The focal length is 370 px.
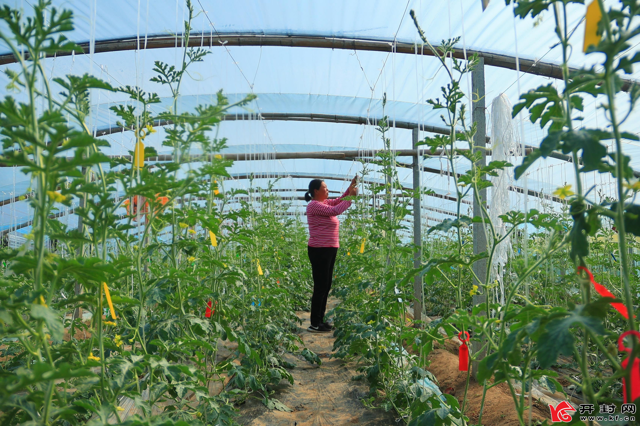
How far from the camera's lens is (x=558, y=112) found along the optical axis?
1132 mm

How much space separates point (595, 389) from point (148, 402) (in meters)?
3.24

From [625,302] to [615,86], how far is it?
1.72ft

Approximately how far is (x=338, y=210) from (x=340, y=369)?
2052mm

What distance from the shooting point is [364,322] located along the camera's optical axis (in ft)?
12.9

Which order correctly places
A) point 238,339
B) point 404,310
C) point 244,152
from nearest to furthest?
point 238,339, point 404,310, point 244,152

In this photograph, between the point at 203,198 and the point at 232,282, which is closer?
the point at 232,282

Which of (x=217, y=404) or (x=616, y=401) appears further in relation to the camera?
(x=217, y=404)

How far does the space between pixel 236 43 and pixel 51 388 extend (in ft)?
17.8

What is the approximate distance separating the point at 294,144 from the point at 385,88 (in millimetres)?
5372

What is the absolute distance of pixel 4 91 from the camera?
6.55 m

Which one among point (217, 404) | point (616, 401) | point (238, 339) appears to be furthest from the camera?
point (238, 339)

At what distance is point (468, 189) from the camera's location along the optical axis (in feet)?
6.01

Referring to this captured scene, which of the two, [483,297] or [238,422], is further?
[483,297]

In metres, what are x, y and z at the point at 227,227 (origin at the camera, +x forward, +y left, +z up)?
(2.73, 0.68, -0.10)

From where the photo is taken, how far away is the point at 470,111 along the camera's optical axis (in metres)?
3.56

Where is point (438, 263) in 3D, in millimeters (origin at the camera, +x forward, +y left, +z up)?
(1538, -488, -208)

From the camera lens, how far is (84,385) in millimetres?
1116

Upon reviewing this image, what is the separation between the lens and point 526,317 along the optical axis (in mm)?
1259

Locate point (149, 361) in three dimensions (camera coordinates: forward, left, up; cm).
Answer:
(128, 58, -51)

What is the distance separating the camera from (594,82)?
0.98 meters

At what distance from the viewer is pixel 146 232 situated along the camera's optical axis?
1402 millimetres

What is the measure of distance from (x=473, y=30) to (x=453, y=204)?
11936 millimetres
